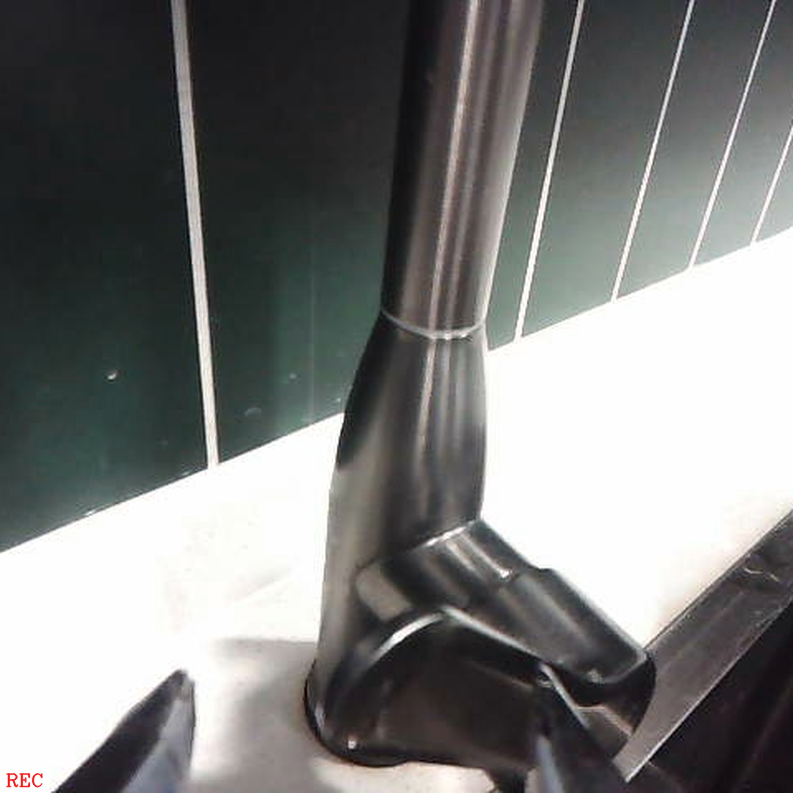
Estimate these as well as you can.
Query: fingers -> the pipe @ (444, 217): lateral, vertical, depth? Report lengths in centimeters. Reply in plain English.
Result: 1.1 centimeters to the right, 3.8 centimeters up and 8.5 centimeters forward in the hand's frame.
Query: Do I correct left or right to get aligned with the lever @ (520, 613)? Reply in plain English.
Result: My answer: right.
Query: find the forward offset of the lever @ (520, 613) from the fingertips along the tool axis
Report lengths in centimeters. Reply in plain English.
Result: That'd be 6.0 centimeters.
